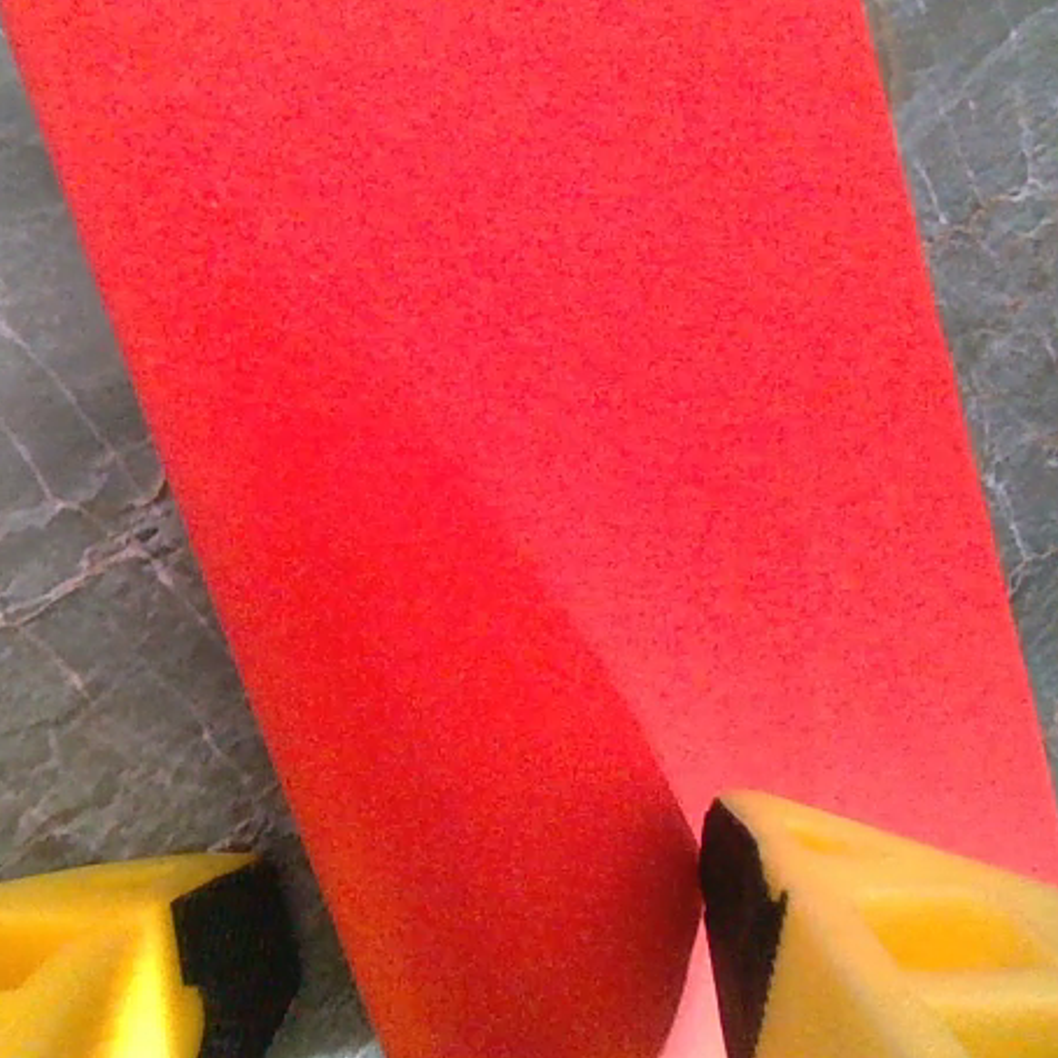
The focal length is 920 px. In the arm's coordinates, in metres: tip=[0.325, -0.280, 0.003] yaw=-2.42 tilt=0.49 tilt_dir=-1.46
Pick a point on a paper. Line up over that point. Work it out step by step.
Paper: at (516, 362)
Spot straight below the gripper: (469, 842)
Offset right in the picture ≈ 0.005 m
Offset up in the picture ≈ 0.049 m
Picture right, in the arm's axes = (cos(yaw), sin(yaw)) = (cos(-2.42), sin(-2.42)) = (-0.751, -0.661)
Picture up, in the arm's axes = (-sin(yaw), cos(yaw)) = (0.661, -0.751)
Move = offset right × picture right + offset up × picture up = 0.005 × (-0.751, -0.661) + 0.049 × (0.661, -0.751) = (0.029, -0.040) m
Target = tip + move = (0.325, -0.280) + (0.029, -0.040) = (0.354, -0.320) m
Distance to move = √(0.029² + (-0.040)²) = 0.049 m
Lined up before moving (within 0.02 m)? 0.049 ≥ 0.02, so no
